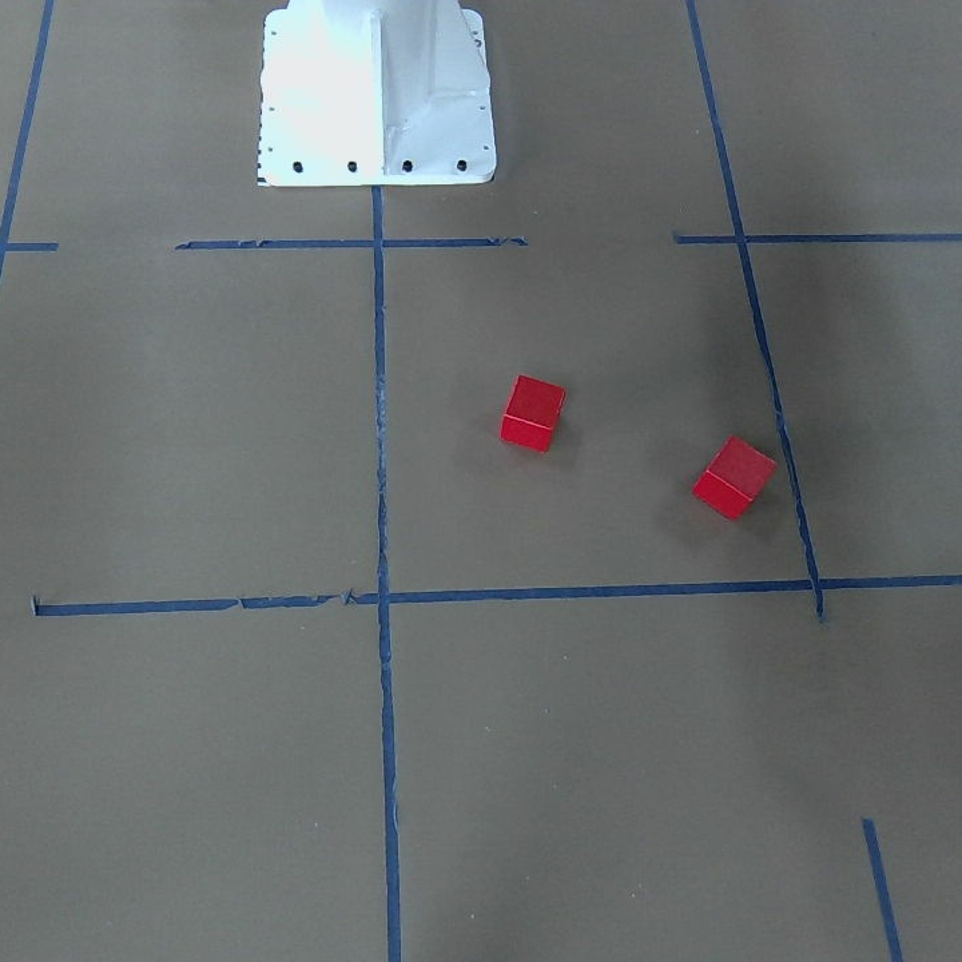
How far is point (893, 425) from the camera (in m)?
0.931
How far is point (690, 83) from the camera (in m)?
1.118
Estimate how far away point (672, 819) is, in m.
0.768
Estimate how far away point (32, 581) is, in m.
0.826
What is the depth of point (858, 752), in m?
0.795
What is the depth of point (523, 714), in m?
0.798
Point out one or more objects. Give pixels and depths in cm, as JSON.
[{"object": "red block", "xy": [532, 414], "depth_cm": 86.3}, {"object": "white central pedestal column", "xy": [353, 91], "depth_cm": 99.6}]
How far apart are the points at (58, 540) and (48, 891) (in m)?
0.298
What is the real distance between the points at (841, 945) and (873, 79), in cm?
97.3
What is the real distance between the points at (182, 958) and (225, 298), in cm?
61.7
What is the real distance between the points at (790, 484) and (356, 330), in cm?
46.1
